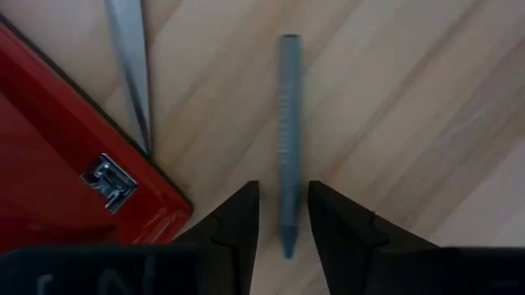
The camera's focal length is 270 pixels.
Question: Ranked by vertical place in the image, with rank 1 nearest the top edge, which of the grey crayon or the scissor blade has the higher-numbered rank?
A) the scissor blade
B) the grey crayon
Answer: B) the grey crayon

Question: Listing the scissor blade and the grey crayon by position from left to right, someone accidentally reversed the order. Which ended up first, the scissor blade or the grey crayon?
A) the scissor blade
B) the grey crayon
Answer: B) the grey crayon

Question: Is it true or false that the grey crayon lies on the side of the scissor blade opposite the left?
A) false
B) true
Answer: B) true

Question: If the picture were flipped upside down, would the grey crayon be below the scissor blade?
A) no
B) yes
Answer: A) no

